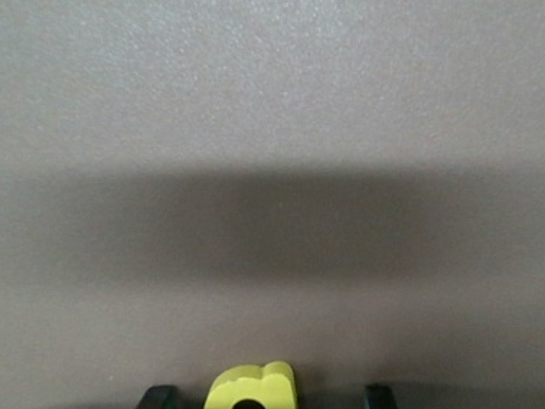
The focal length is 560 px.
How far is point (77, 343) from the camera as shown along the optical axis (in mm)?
153

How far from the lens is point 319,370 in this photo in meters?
0.153

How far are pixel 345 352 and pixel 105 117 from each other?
0.088 metres

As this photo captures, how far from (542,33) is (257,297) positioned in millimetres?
100

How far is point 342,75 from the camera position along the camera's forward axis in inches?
5.52

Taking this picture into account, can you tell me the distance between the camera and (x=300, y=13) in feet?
0.454

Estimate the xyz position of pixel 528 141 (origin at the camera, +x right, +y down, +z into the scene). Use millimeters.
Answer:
(67, -16, 141)

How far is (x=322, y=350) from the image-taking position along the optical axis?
152 millimetres

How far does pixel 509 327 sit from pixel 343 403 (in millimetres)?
50

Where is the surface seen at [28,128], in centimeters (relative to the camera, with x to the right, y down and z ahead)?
(-6.2, -1.9, 14.5)

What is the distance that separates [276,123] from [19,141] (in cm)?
6.6

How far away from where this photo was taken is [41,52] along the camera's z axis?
0.466 feet

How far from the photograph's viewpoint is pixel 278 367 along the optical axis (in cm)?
15.0

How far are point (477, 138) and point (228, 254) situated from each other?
7.2cm

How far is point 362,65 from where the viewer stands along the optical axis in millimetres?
140

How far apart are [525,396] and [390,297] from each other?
4.9 cm

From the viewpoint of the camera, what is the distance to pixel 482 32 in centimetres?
13.7

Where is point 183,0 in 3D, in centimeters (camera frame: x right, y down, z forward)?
(-2.2, -5.0, 13.9)
